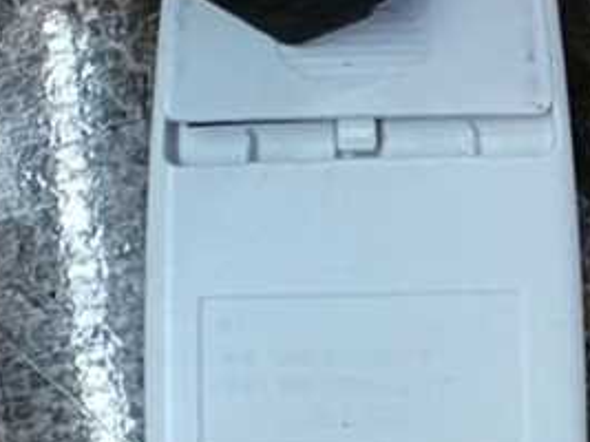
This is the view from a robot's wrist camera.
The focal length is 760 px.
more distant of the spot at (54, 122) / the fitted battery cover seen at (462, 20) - the spot at (54, 122)
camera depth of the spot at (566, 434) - 81 mm
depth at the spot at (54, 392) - 110 mm
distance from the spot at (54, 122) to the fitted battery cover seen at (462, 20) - 66 mm
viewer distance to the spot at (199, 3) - 96 mm
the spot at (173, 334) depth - 88 mm
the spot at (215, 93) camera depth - 93 mm
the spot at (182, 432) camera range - 86 mm
